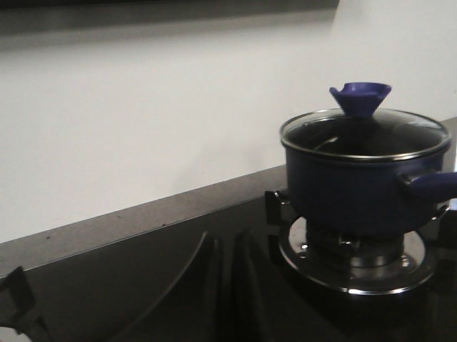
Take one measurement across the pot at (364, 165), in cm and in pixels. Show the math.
True span ≈ 16.1 cm
Edges: (358, 82), (379, 235)
Span in pixels = √((379 - 358)² + (235 - 82)²) = 154 px
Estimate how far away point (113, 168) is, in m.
0.537
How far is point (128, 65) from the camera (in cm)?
50.4
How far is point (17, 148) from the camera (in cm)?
47.4
